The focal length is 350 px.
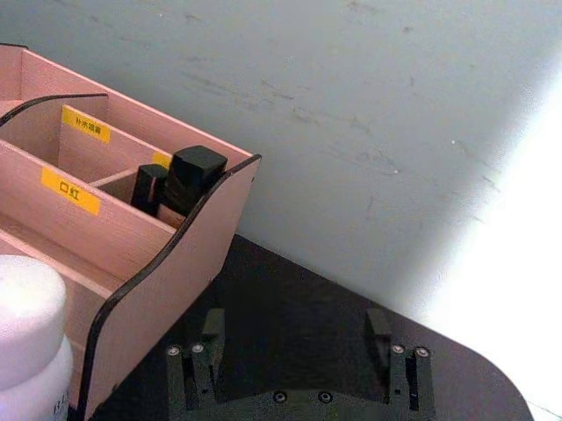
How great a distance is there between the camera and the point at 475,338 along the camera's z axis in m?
0.425

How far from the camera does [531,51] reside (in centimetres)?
31.1

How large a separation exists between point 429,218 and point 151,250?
0.987 feet

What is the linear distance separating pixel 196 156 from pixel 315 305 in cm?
22.3

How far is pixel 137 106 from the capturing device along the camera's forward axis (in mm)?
329

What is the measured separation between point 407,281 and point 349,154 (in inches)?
6.81

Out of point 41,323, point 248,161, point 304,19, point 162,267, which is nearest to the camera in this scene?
point 41,323

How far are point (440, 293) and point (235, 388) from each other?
27.9 cm

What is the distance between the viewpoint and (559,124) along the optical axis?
1.066ft

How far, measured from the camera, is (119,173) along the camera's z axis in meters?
0.277

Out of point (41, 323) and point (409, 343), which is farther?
point (409, 343)

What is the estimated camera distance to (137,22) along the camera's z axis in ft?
1.317

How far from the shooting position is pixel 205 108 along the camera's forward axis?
417 millimetres

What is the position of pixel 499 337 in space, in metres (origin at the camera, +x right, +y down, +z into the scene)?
(0.268, 0.154, 0.416)

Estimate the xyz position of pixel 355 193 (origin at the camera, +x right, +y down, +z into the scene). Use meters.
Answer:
(0.089, -0.020, 0.403)

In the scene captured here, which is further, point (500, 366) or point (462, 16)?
point (500, 366)

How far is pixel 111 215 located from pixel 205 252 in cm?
7.8

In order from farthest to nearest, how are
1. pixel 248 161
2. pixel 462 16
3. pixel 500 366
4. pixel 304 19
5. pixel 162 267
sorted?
pixel 500 366 → pixel 304 19 → pixel 462 16 → pixel 248 161 → pixel 162 267

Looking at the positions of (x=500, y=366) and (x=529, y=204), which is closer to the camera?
(x=529, y=204)

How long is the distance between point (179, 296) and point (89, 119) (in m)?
0.165

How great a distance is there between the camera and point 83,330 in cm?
19.4

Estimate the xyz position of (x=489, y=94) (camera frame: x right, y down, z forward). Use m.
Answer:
(0.204, -0.113, 0.331)

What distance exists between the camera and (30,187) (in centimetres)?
24.9
